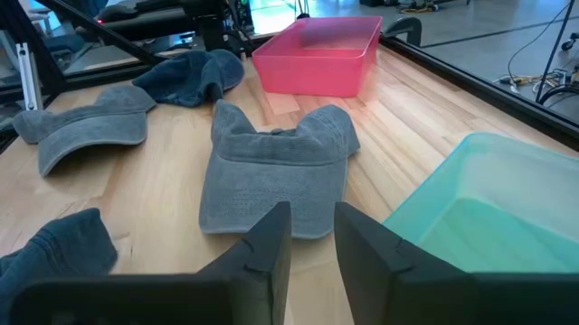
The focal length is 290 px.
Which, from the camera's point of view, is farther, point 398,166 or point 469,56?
point 469,56

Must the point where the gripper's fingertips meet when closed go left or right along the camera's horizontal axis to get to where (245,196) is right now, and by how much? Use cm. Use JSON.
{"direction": "left", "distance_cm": 4.8}

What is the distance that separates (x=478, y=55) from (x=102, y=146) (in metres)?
3.084

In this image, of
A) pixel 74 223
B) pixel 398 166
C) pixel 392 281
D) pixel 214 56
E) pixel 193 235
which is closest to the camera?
pixel 392 281

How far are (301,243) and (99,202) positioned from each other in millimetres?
244

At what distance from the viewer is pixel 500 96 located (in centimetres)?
40.0

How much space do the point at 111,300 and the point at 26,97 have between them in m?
0.723

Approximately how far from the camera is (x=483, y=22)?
332.1 cm

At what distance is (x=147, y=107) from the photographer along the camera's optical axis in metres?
0.513

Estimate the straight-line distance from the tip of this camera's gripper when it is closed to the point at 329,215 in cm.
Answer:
16.2

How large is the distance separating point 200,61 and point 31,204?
1.117ft

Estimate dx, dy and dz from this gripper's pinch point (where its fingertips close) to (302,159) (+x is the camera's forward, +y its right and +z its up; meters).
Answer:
(0.177, 0.004, 0.023)

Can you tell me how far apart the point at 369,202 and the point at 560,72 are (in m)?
2.824

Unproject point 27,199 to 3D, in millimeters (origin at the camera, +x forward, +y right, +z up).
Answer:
(355, -318, -44)

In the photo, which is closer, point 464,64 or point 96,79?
point 96,79

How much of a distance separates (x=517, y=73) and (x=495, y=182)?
267.4 centimetres

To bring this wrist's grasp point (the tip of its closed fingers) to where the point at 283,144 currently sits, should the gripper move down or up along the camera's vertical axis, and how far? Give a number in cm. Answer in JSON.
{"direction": "up", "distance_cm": 3.7}

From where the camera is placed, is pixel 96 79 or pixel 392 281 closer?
pixel 392 281

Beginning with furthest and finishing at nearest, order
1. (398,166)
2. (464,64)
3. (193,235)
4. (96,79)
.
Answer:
(464,64) > (96,79) > (398,166) > (193,235)

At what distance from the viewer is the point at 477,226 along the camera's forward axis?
25.4 cm

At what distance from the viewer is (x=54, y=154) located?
0.367 m

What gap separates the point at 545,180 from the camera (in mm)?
227

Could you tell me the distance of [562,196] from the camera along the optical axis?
22.5cm

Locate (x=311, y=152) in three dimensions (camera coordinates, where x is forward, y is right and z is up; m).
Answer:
(0.288, 0.023, 0.011)

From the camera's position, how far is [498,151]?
0.241 m

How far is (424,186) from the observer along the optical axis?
21.7 centimetres

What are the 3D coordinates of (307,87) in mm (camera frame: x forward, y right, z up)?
(488, 32, 128)
